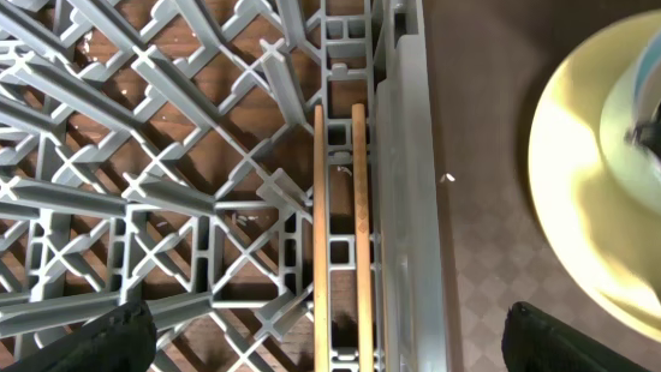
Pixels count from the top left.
the point at 143,163 distance from viewpoint:
244 millimeters
the point at 373,63 camera distance:
231 millimeters
foreground pick, the point at 520,28 vs the point at 405,87:
The point at 405,87
the point at 533,154 camera distance:
224 millimeters
the point at 105,269 z-depth:
230 millimeters
